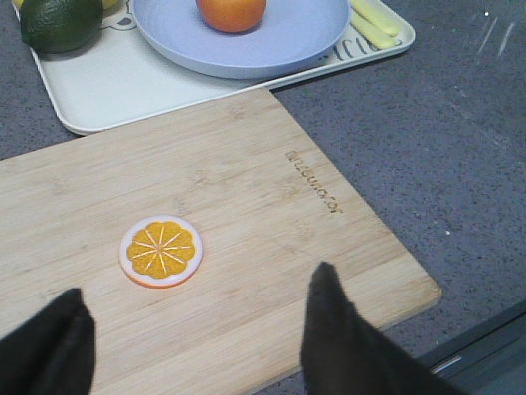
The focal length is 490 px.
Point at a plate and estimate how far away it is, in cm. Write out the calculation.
Pixel: (294, 34)
Endpoints: (146, 39), (338, 39)
Span in pixels = 338 - 146 = 192 px
True span ≈ 19.1 cm
Distance = focal length · true span / span in pixels = 490 · 19.1 / 192 = 48.7 cm
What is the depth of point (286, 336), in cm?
30.1
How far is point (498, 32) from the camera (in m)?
0.531
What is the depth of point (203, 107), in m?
0.432
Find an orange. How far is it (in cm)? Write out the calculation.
Pixel: (160, 249)
Endpoints: (120, 251), (202, 251)
Span in pixels = 202 - 120 = 82 px
True span ≈ 5.5 cm
Distance = focal length · true span / span in pixels = 490 · 5.5 / 82 = 32.9 cm
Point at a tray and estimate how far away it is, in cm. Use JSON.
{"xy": [118, 84], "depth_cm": 47.0}
